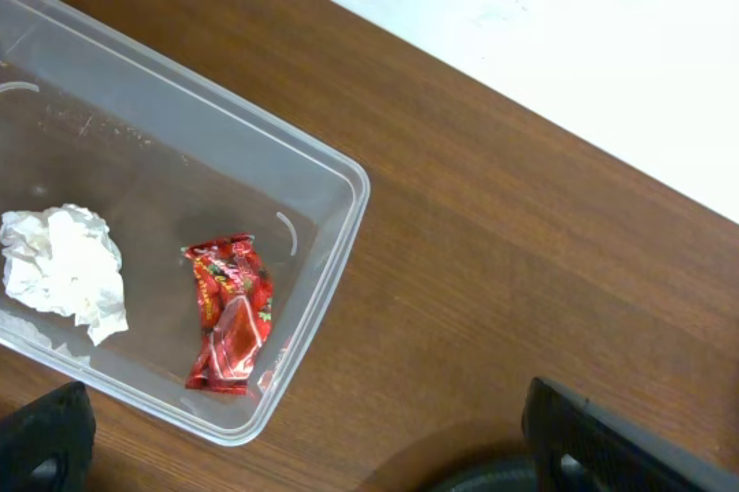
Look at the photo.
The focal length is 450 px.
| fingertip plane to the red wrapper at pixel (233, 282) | 207 millimetres |
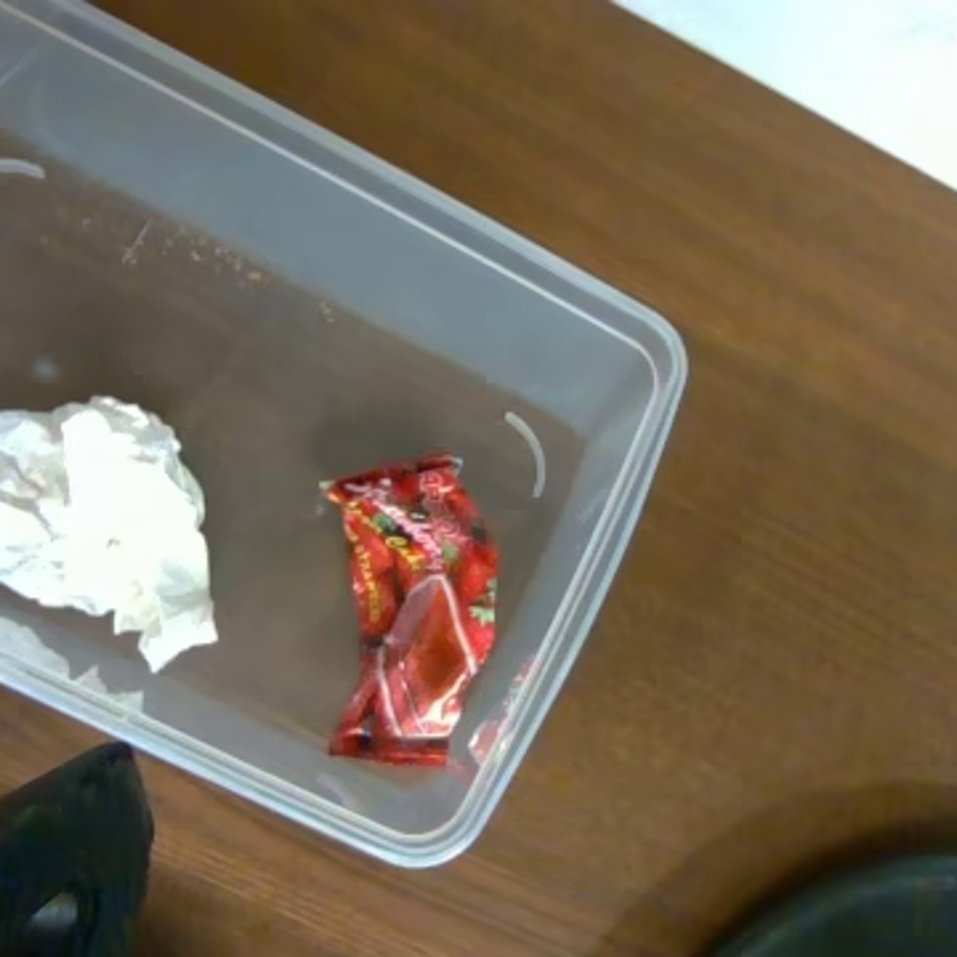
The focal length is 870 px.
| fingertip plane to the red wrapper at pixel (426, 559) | 204 millimetres |
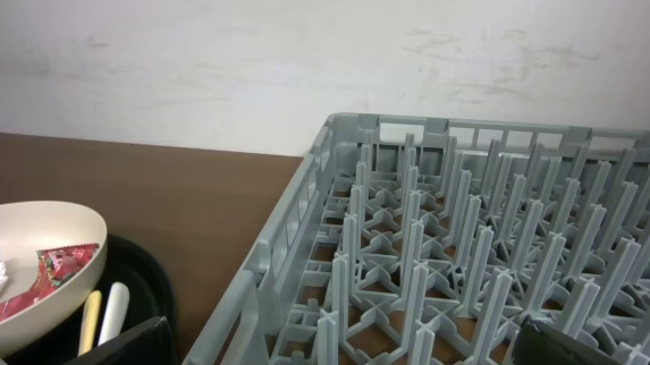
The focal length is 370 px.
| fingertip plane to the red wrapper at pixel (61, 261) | 205 millimetres |
